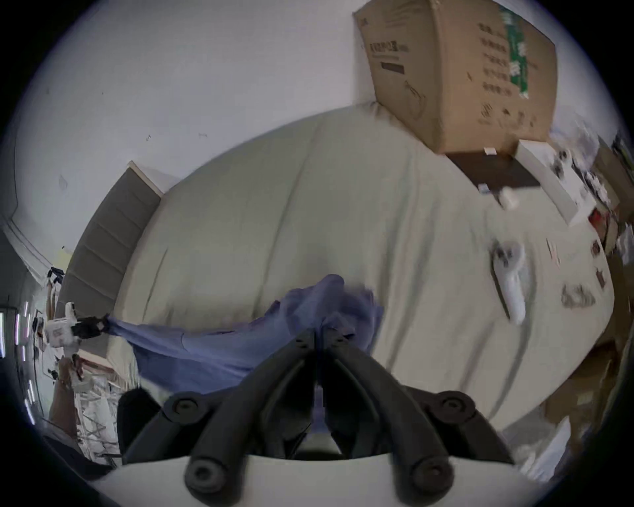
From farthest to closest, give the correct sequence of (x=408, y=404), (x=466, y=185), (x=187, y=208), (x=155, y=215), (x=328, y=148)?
(x=155, y=215) > (x=187, y=208) > (x=328, y=148) > (x=466, y=185) > (x=408, y=404)

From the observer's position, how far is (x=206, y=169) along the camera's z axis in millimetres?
847

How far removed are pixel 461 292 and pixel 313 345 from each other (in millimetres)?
260

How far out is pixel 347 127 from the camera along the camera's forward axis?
22.92 inches

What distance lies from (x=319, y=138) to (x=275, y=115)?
0.420 meters

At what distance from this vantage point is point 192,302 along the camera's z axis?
374 mm

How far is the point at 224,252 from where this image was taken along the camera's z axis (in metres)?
0.422

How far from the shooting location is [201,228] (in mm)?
516

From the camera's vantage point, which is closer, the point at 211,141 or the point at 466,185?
the point at 466,185

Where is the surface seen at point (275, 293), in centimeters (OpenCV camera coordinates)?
(-7.2, 6.9, 32.1)

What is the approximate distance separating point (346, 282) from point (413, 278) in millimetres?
105

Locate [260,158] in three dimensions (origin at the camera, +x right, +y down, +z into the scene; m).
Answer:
(-0.218, -0.365, 0.640)

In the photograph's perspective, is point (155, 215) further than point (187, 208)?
Yes

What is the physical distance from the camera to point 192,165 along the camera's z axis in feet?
3.096

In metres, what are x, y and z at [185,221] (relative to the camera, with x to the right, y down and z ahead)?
(-0.501, -0.125, 0.597)

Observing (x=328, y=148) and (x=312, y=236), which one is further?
(x=328, y=148)

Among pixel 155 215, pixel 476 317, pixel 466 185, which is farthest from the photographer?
pixel 155 215

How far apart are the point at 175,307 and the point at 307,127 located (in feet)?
2.686

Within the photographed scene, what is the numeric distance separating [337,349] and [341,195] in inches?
14.30

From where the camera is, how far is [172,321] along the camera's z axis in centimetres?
36.5

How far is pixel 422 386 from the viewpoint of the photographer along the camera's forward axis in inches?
7.13

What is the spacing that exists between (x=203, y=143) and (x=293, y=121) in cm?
54.4

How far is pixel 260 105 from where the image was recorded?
2.364ft
